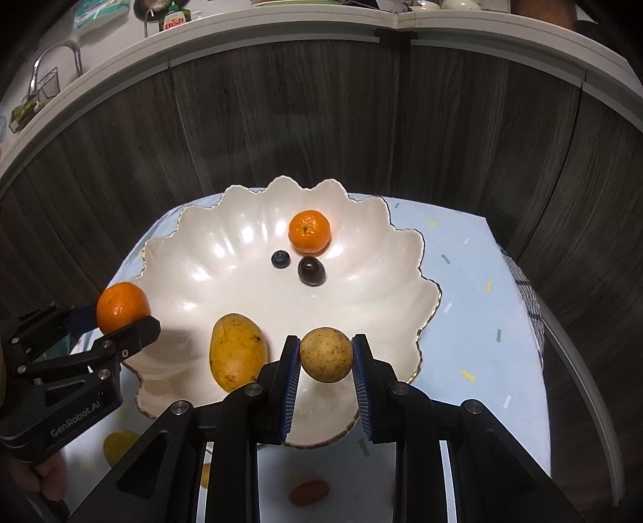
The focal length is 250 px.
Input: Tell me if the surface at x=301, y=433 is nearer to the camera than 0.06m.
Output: nope
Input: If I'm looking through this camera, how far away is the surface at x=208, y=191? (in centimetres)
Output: Roughly 44.3cm.
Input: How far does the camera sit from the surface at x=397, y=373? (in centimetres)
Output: 14.1cm or so.
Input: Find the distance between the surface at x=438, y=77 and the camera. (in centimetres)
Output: That's 30.0cm.
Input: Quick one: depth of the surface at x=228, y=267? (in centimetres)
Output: Roughly 27.5cm from the viewpoint.
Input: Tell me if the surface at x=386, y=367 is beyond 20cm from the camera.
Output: nope
